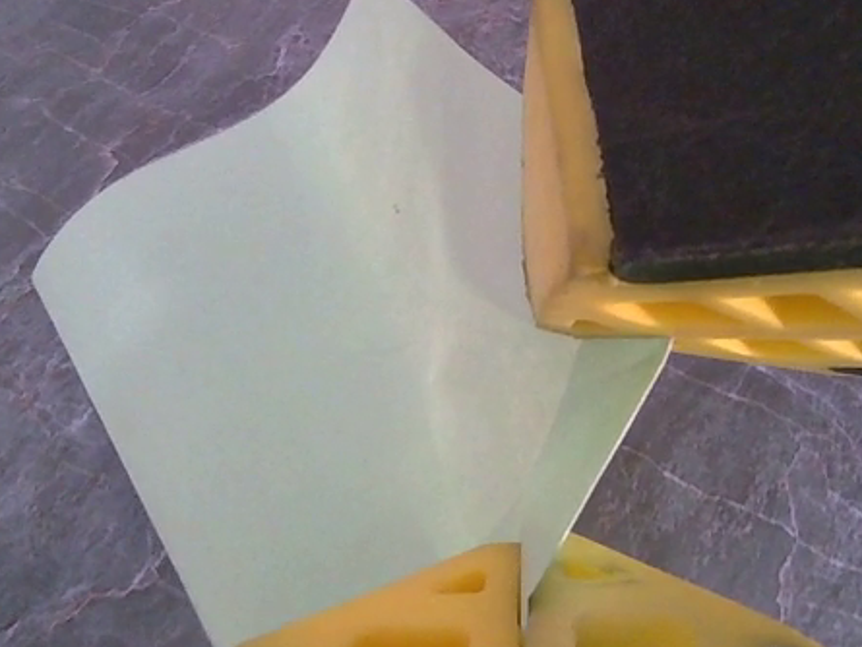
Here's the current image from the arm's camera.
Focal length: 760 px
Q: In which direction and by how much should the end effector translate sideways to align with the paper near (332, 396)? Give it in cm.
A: 4 cm left
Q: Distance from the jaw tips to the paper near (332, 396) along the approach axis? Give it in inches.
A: Roughly 2 in
